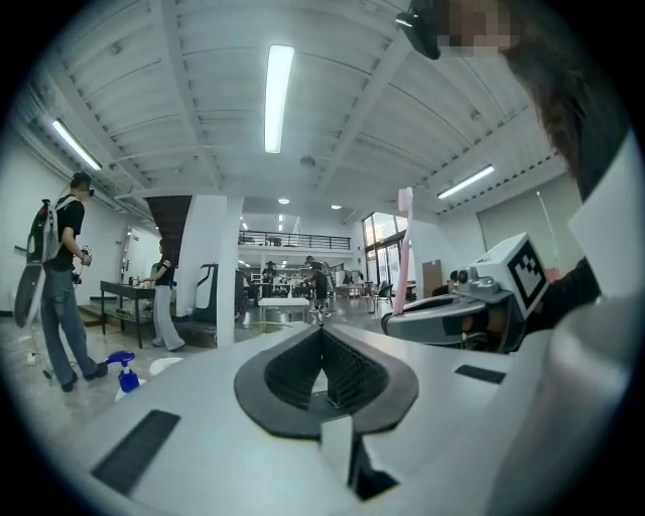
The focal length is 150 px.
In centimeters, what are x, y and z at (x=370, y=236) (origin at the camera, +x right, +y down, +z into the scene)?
(187.5, -64.8, 551.8)

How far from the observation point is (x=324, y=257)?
5.166 meters

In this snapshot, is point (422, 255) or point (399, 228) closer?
point (422, 255)

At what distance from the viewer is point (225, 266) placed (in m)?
2.086

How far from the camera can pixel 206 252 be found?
235.3cm

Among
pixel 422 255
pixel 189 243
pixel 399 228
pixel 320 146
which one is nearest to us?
pixel 320 146

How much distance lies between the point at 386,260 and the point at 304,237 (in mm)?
3166

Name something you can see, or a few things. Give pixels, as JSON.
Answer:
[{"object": "toothbrush", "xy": [406, 251]}]

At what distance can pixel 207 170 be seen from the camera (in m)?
1.802

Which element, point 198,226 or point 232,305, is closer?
point 232,305

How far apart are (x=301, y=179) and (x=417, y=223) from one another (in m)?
4.179

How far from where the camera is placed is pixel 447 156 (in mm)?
1723

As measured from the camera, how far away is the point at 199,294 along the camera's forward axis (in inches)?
87.17

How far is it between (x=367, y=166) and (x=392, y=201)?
1.384 metres

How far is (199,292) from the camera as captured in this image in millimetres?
2221

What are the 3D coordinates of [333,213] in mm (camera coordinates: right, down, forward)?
(459, -1483, 5428)

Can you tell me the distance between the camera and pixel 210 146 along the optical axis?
54.36 inches

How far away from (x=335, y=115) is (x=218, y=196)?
248.5cm
